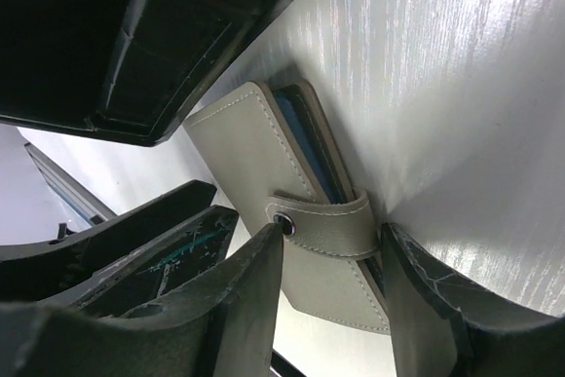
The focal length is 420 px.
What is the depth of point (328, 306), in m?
0.18
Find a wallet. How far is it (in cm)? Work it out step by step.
Pixel: (260, 132)
Edges: (237, 89), (378, 332)
Size in pixels = √((378 − 237)² + (332 − 89)²) = 281 px
Actual size ≈ 10.9 cm
Distance from the camera = focal length × actual size / size in pixels = 420 × 10.9 / 281 = 16.3 cm
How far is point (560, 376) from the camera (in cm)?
3.6
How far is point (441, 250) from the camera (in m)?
0.14
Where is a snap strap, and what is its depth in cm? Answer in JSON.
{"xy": [332, 229], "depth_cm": 15.0}
